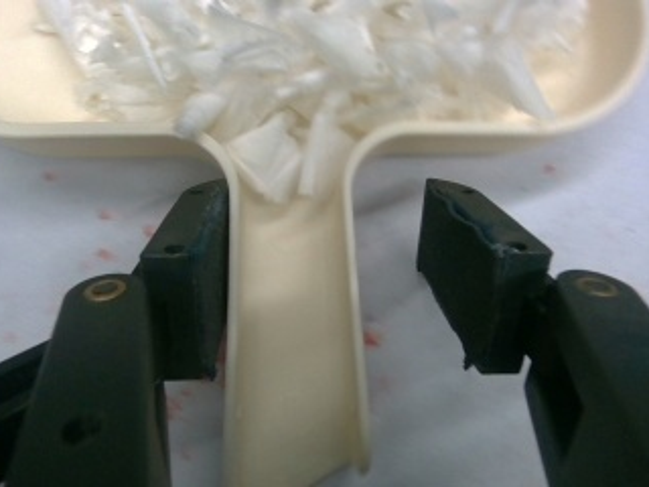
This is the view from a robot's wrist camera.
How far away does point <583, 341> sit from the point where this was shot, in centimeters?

About 6.2 cm

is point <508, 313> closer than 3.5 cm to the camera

No

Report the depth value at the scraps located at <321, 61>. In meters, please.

About 0.096 m

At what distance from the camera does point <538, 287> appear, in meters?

About 0.075 m

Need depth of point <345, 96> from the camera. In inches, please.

About 3.9 in

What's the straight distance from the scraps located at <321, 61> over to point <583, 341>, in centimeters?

About 7.3 cm

